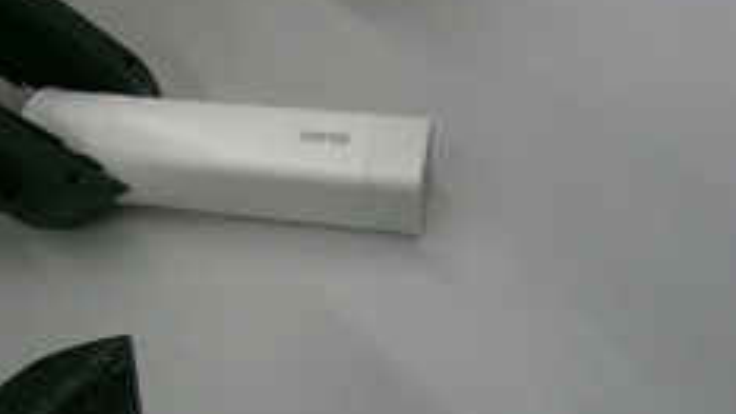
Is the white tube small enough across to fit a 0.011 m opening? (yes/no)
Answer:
no
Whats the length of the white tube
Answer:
Best guess, 0.075 m.
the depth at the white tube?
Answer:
0.145 m or so.
